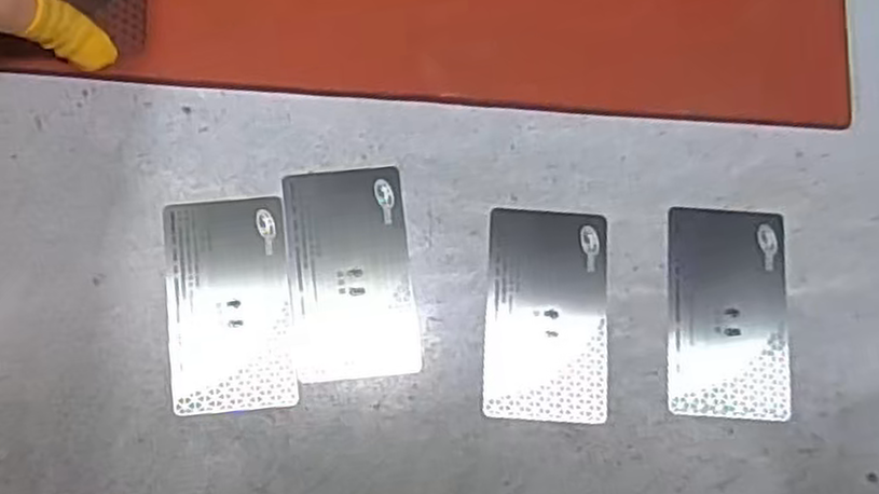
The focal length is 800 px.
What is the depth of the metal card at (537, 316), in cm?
33.8
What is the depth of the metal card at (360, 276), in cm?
33.7
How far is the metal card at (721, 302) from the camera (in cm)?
33.9
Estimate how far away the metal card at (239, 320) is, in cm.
33.3
